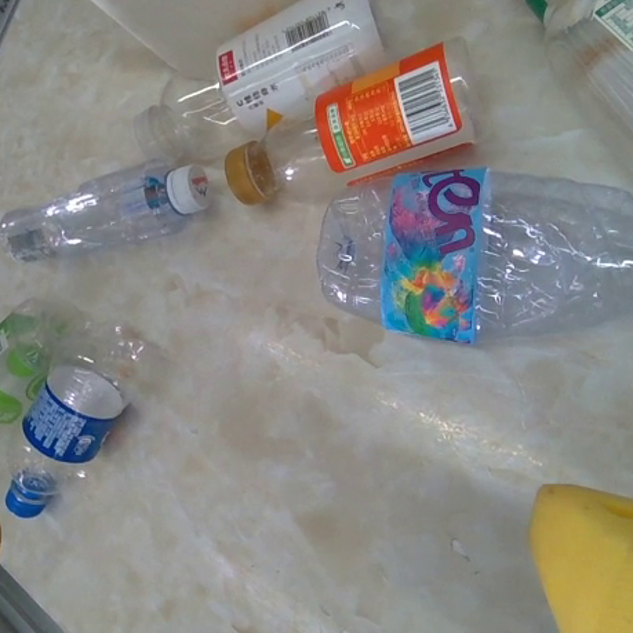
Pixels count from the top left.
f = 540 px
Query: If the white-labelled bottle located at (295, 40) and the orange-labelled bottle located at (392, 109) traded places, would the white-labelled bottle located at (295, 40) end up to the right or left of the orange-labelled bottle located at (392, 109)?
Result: Right
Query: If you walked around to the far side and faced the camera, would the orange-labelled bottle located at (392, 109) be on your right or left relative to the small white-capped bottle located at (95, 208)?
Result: Left
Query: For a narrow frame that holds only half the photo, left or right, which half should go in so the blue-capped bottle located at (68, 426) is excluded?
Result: Right
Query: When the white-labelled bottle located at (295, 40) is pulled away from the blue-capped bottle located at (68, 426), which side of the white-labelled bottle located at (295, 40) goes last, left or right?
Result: Left
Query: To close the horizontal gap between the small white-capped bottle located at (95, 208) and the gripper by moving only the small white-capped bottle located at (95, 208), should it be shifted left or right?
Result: Right
